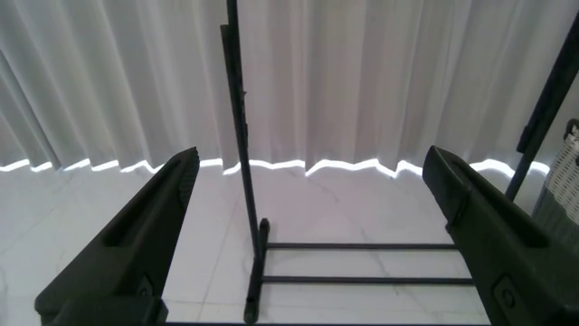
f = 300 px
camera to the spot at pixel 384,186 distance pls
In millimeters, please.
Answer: ~1360 millimeters.
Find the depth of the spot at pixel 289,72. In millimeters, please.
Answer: ~1292 millimeters.
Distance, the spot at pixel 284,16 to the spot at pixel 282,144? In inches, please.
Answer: ~22.8 inches.
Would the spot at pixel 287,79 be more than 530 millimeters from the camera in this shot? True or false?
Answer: True.
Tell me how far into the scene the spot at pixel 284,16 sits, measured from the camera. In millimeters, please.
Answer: ~1174 millimeters.
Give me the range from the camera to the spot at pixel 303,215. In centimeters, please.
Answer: ~121.0 centimeters.
